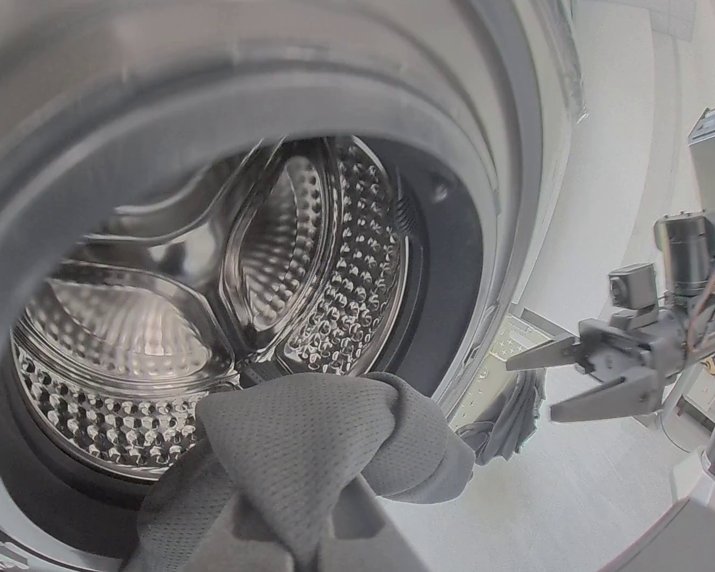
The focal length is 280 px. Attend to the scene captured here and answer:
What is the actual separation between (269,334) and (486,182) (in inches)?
15.95

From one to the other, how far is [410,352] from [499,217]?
143 mm

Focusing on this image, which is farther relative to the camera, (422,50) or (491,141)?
(491,141)

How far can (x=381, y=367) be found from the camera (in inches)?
11.47

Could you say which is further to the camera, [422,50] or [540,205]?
[540,205]

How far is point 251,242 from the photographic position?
1.246 ft

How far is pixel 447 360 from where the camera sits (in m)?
0.244

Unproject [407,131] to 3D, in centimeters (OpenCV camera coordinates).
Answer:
(1.8, -4.9, 8.4)

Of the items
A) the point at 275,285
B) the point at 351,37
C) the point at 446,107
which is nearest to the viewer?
the point at 351,37

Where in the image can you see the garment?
(299, 456)

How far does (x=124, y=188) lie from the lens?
0.126ft

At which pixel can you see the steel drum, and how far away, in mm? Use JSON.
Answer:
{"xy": [212, 305], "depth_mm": 360}

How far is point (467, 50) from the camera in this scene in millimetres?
93

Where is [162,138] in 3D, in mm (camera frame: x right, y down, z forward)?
(-34, -28, 39)

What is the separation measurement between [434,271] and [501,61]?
0.494ft

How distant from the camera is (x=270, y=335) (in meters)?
0.457

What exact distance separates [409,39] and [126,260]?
347 mm

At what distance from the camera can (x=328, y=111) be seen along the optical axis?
62 mm

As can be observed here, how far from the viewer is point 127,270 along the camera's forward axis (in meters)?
0.265
